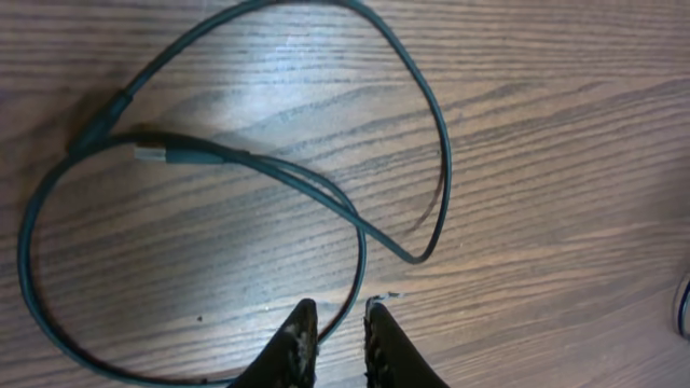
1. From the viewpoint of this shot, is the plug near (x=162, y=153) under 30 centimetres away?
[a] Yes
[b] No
a
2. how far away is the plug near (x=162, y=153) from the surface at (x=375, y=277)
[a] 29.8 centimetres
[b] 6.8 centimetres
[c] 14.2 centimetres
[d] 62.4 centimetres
c
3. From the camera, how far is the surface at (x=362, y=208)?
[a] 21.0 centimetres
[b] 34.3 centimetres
a
